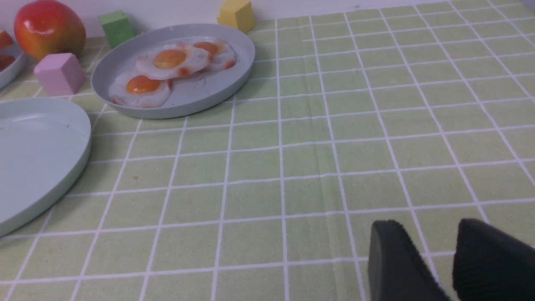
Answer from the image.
In the camera view, does sliding the fried egg near (140, 92) away from the pink cube near (58, 71) mean moving it right or left?
right
If the pink cube near (58, 71) were nudged away from the picture's centre line, which way would it travel, right or left?
left
